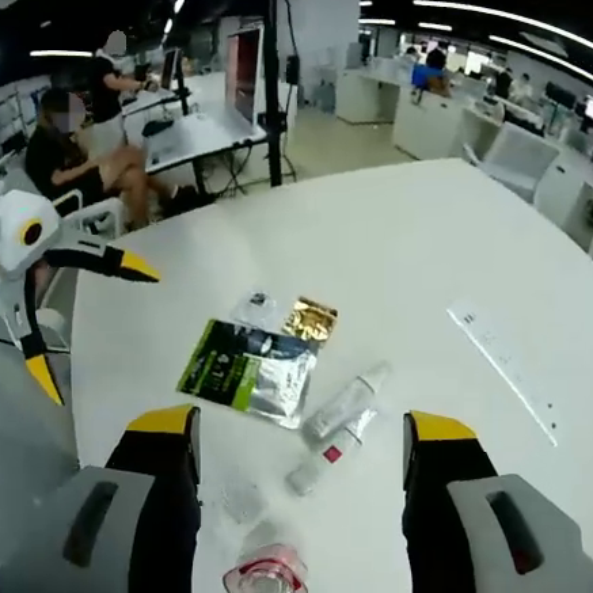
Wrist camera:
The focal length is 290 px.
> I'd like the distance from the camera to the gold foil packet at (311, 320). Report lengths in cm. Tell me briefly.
Along the camera's viewing axis, the gold foil packet at (311, 320) is 39.4 centimetres out.
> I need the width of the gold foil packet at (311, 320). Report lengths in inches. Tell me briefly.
To grasp the gold foil packet at (311, 320), the gripper must open about 2.5 inches.
